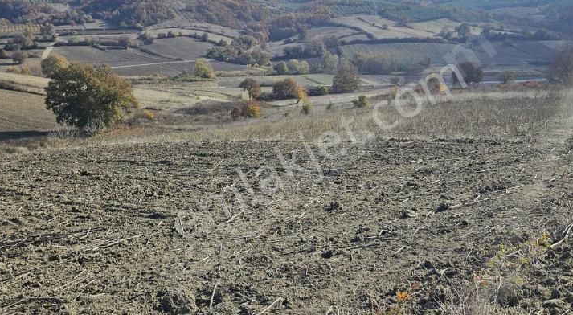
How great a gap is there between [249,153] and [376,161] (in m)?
3.80

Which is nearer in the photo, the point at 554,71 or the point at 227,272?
the point at 227,272

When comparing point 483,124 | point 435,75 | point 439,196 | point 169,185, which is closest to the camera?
point 439,196

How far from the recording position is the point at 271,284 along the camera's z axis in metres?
5.50

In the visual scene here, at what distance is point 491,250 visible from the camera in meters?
5.48

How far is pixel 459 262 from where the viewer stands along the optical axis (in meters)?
5.34

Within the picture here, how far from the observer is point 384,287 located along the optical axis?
5.06 metres

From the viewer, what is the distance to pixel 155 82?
62044 mm

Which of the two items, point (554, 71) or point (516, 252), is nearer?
point (516, 252)

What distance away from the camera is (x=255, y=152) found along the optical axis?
1373 cm

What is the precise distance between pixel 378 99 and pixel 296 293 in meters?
37.3

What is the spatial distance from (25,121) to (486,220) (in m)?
36.6

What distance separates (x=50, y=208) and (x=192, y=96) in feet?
141

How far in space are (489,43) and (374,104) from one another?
2043 inches

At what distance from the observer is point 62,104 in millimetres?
32229

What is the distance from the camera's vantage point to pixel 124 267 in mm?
6301

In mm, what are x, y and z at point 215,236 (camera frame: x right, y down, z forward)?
(-1033, 1173, 7238)

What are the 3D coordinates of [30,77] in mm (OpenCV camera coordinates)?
(-26189, -8222, 52303)

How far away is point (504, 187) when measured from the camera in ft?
26.7

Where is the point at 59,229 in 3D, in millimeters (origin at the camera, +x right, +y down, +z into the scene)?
(-3471, 1109, 7720)

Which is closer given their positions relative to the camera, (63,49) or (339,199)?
(339,199)

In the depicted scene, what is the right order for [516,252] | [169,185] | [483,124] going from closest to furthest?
[516,252]
[169,185]
[483,124]

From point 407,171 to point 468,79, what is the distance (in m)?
45.2
